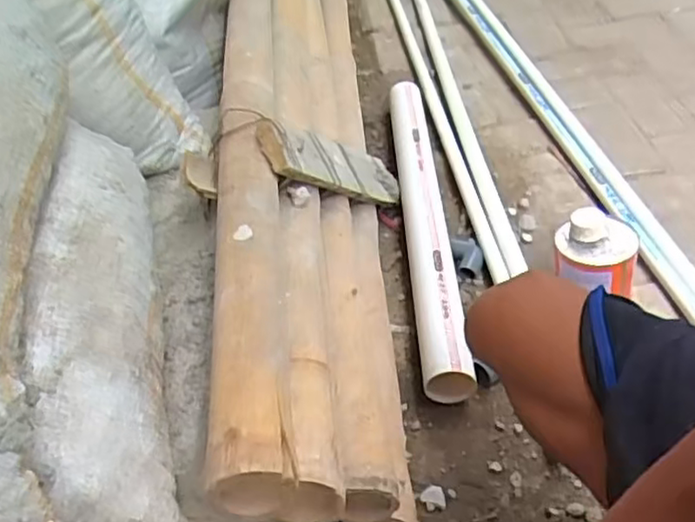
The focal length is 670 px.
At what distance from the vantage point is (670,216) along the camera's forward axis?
99.2cm

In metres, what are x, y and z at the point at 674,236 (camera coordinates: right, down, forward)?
(0.465, -0.035, 0.955)

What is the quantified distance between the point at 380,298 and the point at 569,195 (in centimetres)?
39.8

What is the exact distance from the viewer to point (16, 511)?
40.2 cm

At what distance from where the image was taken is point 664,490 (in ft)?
1.174

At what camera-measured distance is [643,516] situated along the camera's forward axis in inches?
14.19

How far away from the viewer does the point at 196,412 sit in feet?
1.924

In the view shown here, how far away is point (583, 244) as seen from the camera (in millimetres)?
846

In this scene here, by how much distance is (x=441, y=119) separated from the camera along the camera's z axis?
1.265 meters

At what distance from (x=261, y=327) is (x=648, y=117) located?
909 mm

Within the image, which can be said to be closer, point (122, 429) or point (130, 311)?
point (122, 429)

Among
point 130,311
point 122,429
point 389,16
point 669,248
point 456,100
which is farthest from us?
point 389,16

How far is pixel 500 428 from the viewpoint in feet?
2.525

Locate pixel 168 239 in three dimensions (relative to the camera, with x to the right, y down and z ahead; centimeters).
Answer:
(-20.7, -2.5, 77.6)

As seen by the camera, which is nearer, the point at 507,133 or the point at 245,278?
the point at 245,278

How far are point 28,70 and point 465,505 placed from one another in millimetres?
578

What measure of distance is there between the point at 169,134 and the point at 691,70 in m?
1.008

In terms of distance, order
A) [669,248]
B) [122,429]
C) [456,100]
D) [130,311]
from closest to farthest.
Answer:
[122,429] → [130,311] → [669,248] → [456,100]

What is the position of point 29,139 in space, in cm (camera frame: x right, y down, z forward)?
(-24.1, -9.2, 50.9)

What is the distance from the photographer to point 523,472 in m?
0.727

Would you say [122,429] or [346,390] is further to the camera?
[346,390]

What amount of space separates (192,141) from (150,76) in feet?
0.308

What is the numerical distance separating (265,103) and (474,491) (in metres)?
0.511
